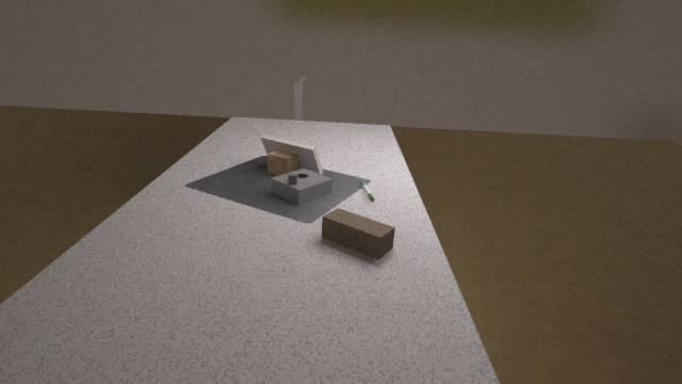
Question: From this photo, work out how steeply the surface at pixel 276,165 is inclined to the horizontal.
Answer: 90 degrees

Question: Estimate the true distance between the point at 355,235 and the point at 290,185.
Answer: 0.24 metres

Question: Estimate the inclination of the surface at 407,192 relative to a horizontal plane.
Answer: 0 degrees

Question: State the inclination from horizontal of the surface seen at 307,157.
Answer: 64 degrees

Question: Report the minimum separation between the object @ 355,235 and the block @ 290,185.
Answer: 0.12 metres

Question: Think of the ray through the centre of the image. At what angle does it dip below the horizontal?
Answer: 23 degrees

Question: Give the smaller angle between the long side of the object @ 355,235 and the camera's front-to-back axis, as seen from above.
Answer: 56 degrees

